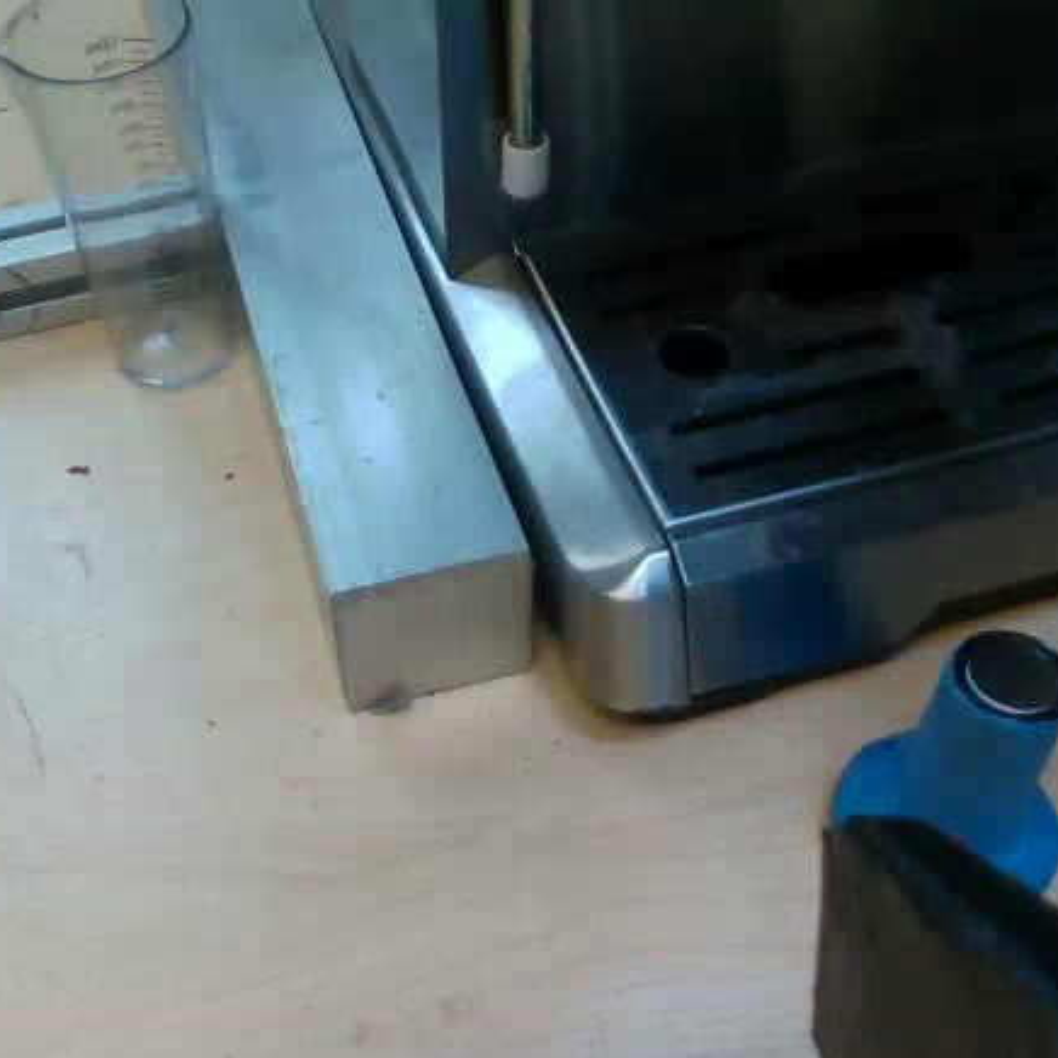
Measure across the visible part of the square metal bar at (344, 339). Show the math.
Physical size ~ 5.0 cm
Edge pixels: (261, 362), (432, 316)
Size in pixels = sqrt((432 - 261)**2 + (362 - 316)**2) = 177 px
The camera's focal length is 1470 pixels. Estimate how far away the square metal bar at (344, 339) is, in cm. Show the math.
Distance from the camera = focal length * physical size / size in pixels = 1470 * 5.0 / 177 = 41.5 cm
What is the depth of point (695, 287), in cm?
39.9
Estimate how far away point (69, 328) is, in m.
0.50
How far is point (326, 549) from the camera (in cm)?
36.2
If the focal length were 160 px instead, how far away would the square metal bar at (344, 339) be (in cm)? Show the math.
Distance from the camera = focal length * physical size / size in pixels = 160 * 5.0 / 177 = 4.5 cm
